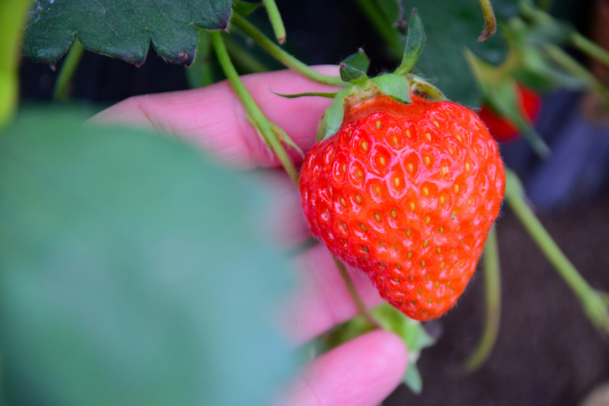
Input: How far back from the lens is the plant stem near (253, 108), in centimetres? A rough figure will do.
Output: The depth is 14 cm.
Input: Pick the farther one: point (135, 161) or the ripe red strawberry near (406, 198).
Output: It would be the ripe red strawberry near (406, 198).
Input: How far back from the lens is point (158, 1), in centimetres? A rough figure will do.
Output: Maybe 13 cm.
Input: Can you measure point (19, 170) to point (158, 1), in centimetres? A rough figure will do.
Output: My estimate is 7 cm.
Input: How far away from the viewer does point (19, 170) sit, in centimetres? A rough figure will do.
Output: It's 7 cm away.
Input: Please compute the straight-line distance between the ripe red strawberry near (406, 198) and the plant stem near (253, 108). I need it in centimetres. A rough figure will do.
Output: I get 4 cm.
Input: Roughly how far is point (154, 82) from point (135, 161) in the actual scene, in centimetres? A rough figure will do.
Output: My estimate is 13 cm.
